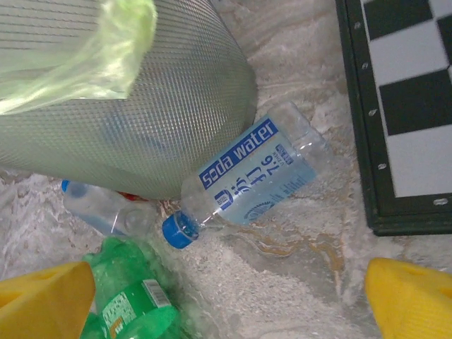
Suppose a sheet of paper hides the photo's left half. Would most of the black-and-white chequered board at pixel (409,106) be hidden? no
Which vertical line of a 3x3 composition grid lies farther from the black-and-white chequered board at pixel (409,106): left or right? left
